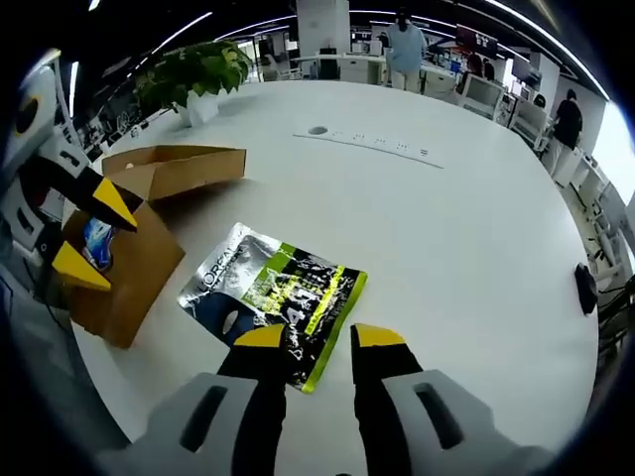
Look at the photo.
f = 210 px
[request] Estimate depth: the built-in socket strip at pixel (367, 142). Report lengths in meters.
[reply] From where the picture was taken, the built-in socket strip at pixel (367, 142) is about 0.35 meters away.
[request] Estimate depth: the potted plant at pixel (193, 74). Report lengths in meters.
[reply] From where the picture was taken, the potted plant at pixel (193, 74) is about 0.38 meters away.
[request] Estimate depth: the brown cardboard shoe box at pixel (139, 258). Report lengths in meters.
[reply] From where the picture was taken, the brown cardboard shoe box at pixel (139, 258) is about 0.15 meters away.
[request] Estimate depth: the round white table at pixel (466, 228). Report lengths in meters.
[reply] From where the picture was taken, the round white table at pixel (466, 228) is about 0.22 meters away.
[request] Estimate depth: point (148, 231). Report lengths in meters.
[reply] From where the picture was taken, point (148, 231) is about 0.16 meters away.
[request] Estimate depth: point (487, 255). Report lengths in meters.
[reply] From where the picture was taken, point (487, 255) is about 0.19 meters away.
